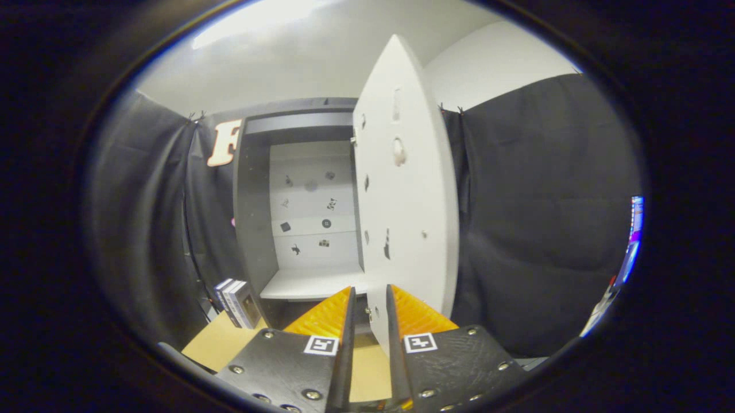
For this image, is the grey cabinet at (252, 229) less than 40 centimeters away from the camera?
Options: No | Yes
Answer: No
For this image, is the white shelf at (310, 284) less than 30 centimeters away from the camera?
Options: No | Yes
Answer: No
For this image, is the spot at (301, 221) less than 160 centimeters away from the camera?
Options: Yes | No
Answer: Yes
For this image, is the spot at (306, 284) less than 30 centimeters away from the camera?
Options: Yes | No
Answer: No
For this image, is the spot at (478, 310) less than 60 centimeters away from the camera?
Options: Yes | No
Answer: No
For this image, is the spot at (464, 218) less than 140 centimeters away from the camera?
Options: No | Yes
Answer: Yes
